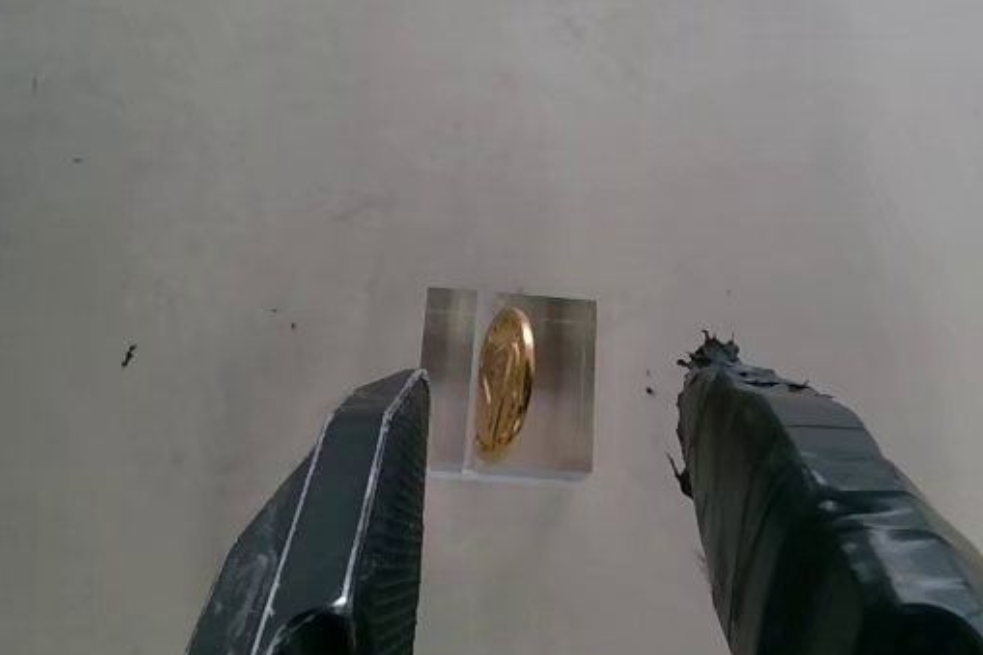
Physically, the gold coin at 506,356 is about 3 cm in length.
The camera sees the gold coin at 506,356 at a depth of 13 cm.
